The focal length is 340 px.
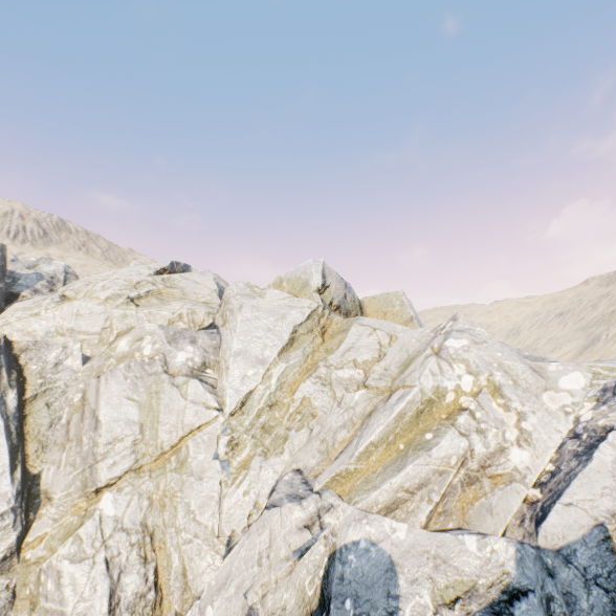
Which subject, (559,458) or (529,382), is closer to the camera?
(559,458)

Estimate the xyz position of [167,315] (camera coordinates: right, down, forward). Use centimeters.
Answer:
(-843, 53, 2042)

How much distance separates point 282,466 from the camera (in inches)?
496

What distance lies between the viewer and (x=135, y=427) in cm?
1488

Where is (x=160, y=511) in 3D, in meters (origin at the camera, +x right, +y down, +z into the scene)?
(-5.61, 7.82, 12.84)

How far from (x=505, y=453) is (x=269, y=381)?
9.45m

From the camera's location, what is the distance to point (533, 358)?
1046cm

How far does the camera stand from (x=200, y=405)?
1463 cm

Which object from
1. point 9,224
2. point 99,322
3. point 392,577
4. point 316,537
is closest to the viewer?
point 392,577

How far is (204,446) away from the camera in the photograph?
13565 millimetres

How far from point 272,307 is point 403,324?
8.93m

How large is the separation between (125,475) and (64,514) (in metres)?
3.25

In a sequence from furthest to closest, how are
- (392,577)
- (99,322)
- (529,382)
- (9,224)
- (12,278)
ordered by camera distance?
(9,224), (12,278), (99,322), (529,382), (392,577)

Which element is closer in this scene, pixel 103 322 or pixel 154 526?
pixel 154 526

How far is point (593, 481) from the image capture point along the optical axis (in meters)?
7.14

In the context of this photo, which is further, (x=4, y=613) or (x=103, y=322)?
(x=103, y=322)

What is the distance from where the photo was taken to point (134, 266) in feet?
93.9

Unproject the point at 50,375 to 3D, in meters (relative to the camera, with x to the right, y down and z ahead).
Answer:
(-13.80, 3.68, 18.42)

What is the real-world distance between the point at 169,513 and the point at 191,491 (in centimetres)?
112

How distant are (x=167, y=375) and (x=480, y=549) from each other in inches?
554

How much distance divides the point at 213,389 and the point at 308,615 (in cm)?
968

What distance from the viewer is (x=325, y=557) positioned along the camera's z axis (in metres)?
7.77

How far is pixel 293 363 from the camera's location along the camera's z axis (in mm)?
15844
